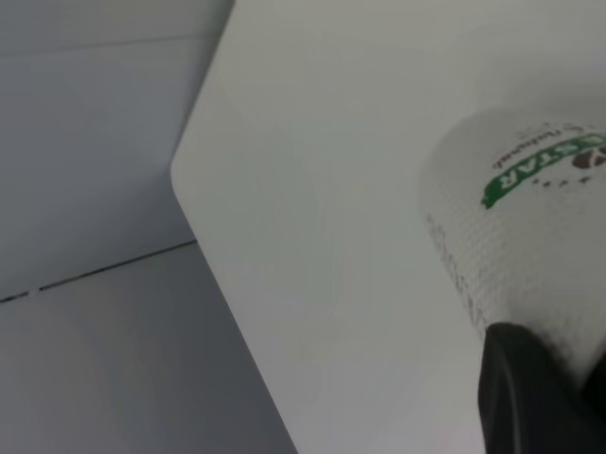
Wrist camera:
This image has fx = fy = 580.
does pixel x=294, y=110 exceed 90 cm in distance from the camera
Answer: no
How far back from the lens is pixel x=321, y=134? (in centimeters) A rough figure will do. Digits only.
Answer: 40
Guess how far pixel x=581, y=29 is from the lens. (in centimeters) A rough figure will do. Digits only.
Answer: 24
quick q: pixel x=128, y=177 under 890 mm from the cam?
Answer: yes
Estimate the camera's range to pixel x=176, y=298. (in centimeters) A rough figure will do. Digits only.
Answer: 81
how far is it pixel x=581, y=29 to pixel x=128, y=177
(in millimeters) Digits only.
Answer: 498
